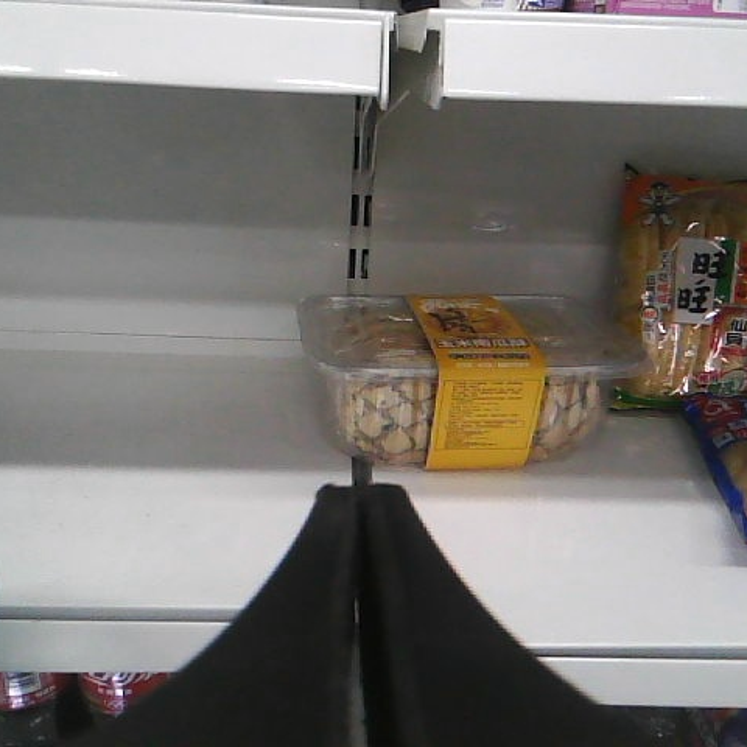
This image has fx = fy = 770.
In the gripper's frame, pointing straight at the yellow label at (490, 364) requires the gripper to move down.
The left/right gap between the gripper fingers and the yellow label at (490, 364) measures 8.7 cm to the right.
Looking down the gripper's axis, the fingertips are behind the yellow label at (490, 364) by 36.0 cm.
